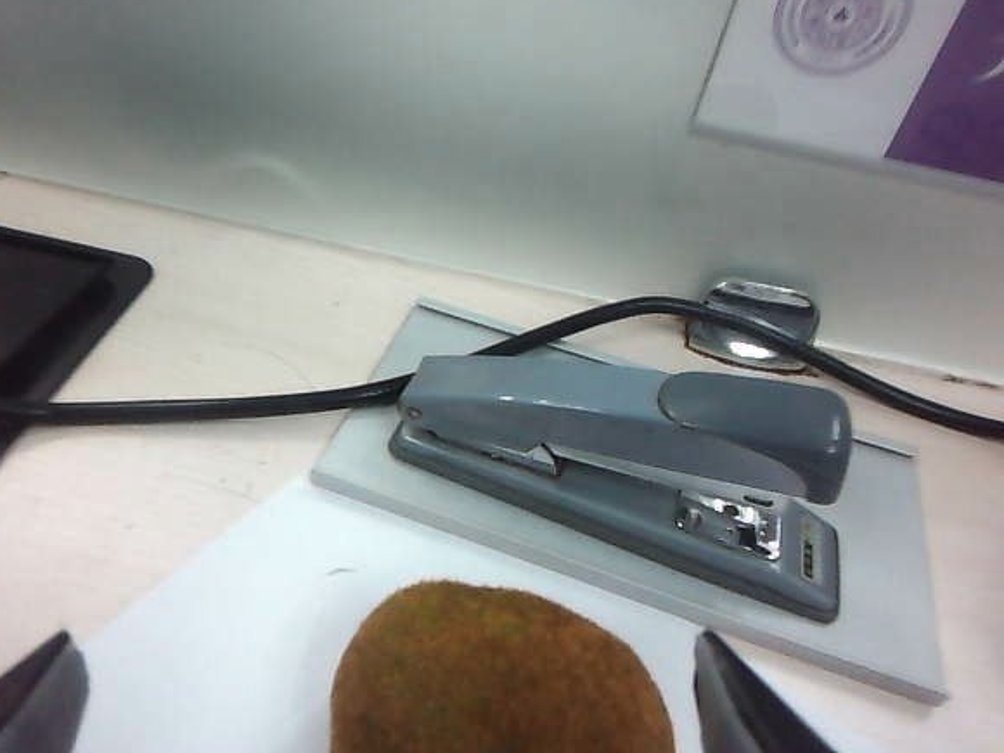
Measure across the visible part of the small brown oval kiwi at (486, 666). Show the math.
Physical size ≈ 6.2 cm
Edges: (338, 666), (644, 666)
Size in pixels = 644 - 338 = 306 px
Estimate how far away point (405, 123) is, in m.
0.28
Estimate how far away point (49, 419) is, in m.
0.24
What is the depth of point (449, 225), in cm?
31.1
